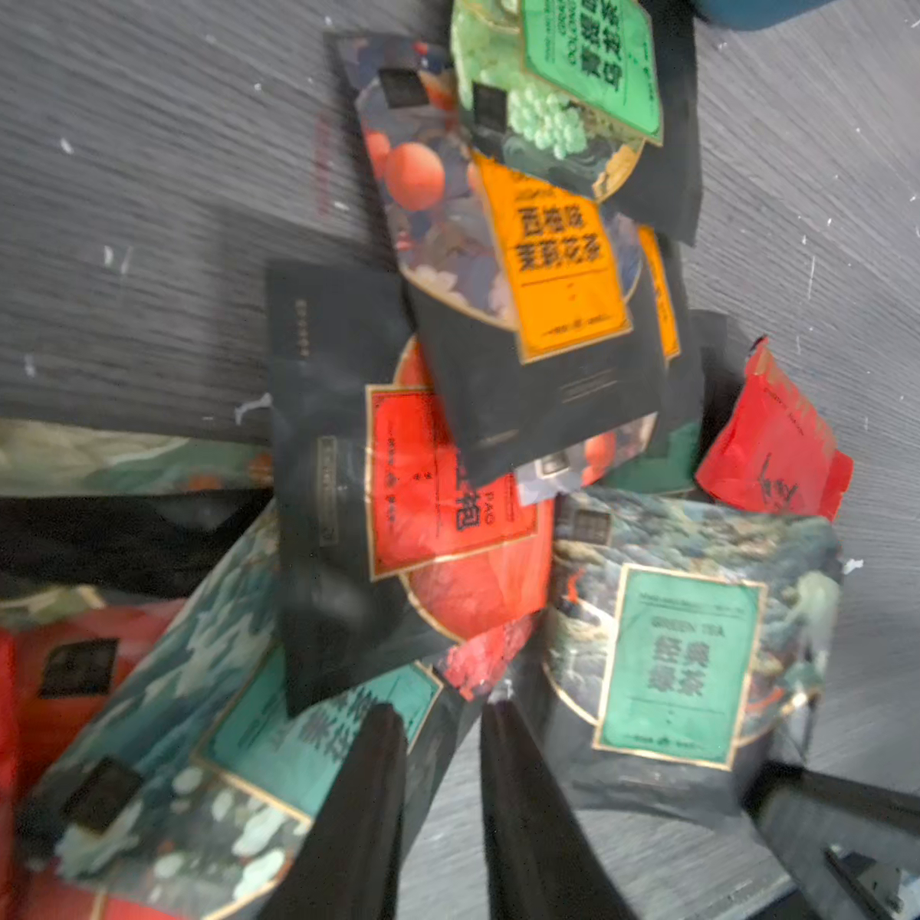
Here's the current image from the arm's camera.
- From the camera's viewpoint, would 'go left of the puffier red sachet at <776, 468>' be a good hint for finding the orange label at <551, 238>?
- Yes.
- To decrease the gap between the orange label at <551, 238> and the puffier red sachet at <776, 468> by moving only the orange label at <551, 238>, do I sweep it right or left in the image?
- Right.
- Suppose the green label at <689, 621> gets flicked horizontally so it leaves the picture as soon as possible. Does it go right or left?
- Right.
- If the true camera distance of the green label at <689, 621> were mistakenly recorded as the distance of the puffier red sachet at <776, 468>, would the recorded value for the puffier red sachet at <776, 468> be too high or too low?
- Too low.
